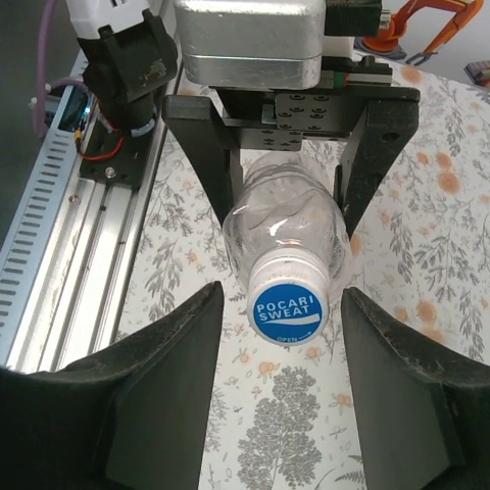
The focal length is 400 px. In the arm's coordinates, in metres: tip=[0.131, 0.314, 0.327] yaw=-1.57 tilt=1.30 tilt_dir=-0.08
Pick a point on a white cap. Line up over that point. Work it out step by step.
White cap: pixel (289, 278)
Where the gripper would land: (281, 295)
Gap right in the picture ≈ -0.001 m
Gap up in the picture ≈ 0.001 m
Picture right, in the arm's axes = (cos(yaw), sin(yaw)) = (cos(-1.57), sin(-1.57)) = (0.001, -1.000)
Picture up, in the arm's axes = (-sin(yaw), cos(yaw)) = (1.000, 0.001)
Move = gap right * picture right + gap up * picture up = -0.001 * (0.001, -1.000) + 0.001 * (1.000, 0.001) = (0.001, 0.001) m
Goal = tip + move = (0.131, 0.314) + (0.001, 0.001) = (0.132, 0.315) m
Distance to move = sqrt(0.001^2 + 0.001^2) = 0.001 m
Lined up before the move (within 0.02 m)? 0.001 < 0.02, so yes
